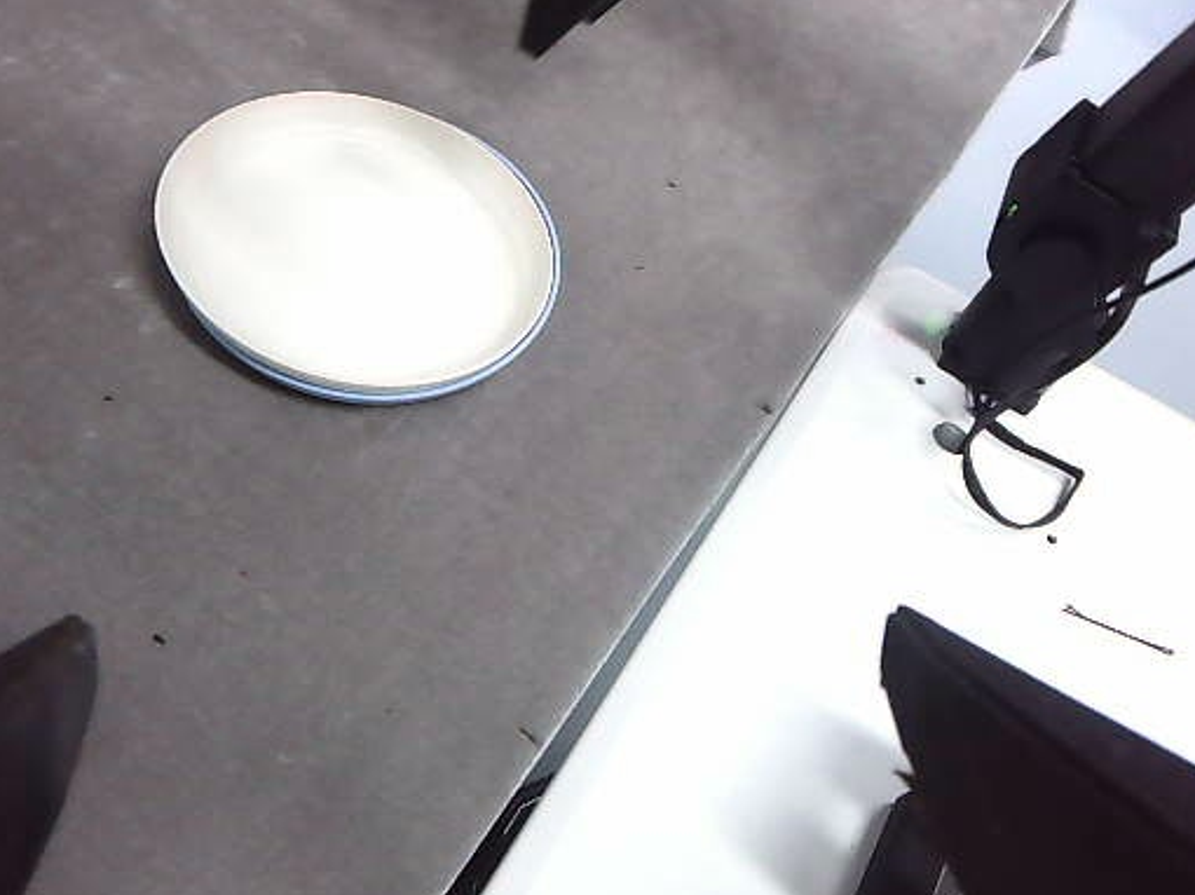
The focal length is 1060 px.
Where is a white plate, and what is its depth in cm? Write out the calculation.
Location: (352, 242)
Endpoints: (153, 199), (553, 299)
Size in the image = sqrt((553 - 153)^2 + (299 - 199)^2) = 412 px
Actual size: about 21.0 cm
Distance from the camera = focal length * actual size / size in the image = 1060 * 21.0 / 412 = 54.0 cm
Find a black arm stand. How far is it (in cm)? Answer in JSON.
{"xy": [1074, 247], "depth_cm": 50.0}
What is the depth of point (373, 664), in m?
0.452
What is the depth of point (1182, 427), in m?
0.604
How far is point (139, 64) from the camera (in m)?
0.625
